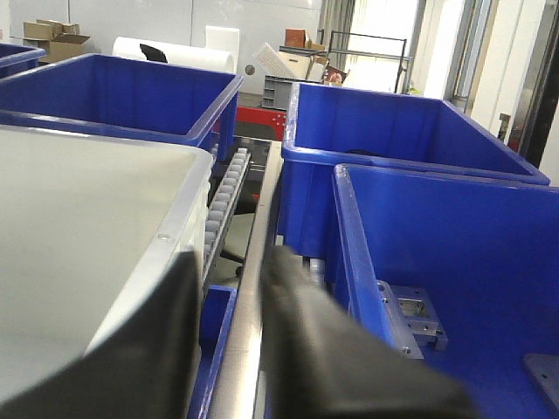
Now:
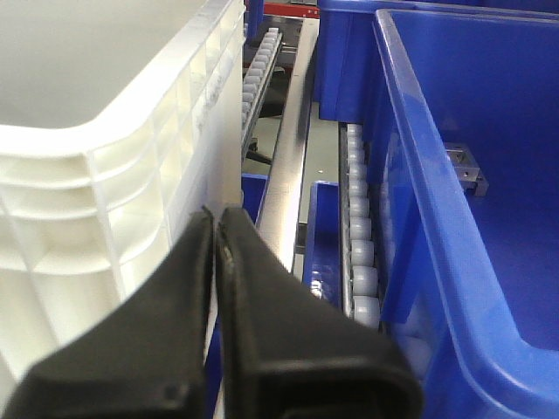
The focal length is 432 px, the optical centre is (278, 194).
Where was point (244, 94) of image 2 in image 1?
[210, 225]
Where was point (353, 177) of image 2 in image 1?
hidden
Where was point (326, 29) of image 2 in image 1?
[289, 175]
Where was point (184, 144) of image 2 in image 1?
hidden
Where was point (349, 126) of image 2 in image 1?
[313, 260]
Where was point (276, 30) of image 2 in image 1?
[245, 150]
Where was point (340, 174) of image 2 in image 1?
hidden
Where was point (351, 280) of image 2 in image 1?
out of view
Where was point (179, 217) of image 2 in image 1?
out of view
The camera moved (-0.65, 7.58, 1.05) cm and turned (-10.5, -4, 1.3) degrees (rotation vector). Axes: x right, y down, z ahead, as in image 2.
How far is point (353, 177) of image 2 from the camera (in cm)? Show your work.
In image 1: hidden, so can't triangulate
Depth by eye: about 51.4 cm
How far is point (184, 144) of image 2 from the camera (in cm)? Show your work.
In image 1: hidden, so can't triangulate
Depth by eye: about 24.5 cm
